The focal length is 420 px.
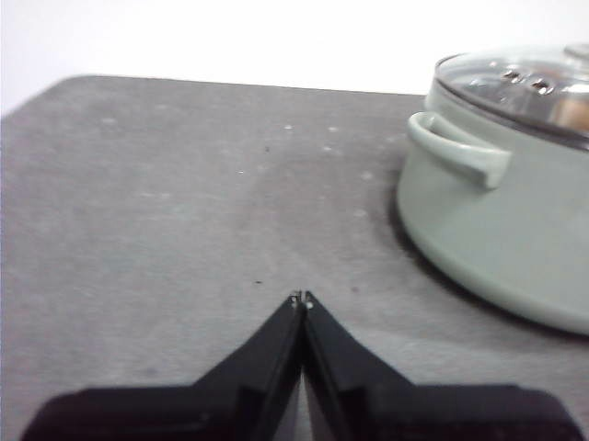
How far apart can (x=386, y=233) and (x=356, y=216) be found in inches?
1.38

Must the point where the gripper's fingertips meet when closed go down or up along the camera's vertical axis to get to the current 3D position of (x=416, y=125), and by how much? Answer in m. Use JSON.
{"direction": "up", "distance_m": 0.088}

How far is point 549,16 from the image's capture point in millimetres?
734

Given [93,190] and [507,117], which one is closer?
[507,117]

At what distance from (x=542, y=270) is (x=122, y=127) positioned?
0.481 metres

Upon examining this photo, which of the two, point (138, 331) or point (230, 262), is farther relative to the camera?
point (230, 262)

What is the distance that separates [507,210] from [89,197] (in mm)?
344

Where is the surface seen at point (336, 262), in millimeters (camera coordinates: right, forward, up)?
(28, 334, -33)

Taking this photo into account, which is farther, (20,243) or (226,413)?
(20,243)

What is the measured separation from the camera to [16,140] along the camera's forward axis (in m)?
0.469

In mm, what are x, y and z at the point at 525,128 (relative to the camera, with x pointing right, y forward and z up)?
(126, 236, 52)

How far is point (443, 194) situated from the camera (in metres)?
0.286

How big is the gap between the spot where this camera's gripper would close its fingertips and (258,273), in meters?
0.186

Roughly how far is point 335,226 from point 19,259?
0.248 meters

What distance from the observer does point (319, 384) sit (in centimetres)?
9.1

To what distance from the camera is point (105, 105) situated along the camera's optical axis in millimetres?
584

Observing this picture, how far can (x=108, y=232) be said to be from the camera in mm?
341

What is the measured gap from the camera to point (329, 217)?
1.277 feet

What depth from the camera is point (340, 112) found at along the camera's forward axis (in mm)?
643

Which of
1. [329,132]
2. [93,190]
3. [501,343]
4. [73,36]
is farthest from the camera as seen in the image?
[73,36]

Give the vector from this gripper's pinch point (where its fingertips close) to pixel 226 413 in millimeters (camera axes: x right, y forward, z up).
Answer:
(-9, -80, 2)

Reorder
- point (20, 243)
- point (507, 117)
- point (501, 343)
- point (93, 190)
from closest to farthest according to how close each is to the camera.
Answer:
point (507, 117) < point (501, 343) < point (20, 243) < point (93, 190)

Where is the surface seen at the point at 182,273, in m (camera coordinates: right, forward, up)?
(-0.088, 0.309, -0.039)

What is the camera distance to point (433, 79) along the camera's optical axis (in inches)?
12.31

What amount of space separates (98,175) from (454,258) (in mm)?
341

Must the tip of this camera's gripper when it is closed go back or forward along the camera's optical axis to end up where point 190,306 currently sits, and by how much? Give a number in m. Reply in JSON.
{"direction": "forward", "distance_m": 0.150}

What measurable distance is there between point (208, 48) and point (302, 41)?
0.516 feet
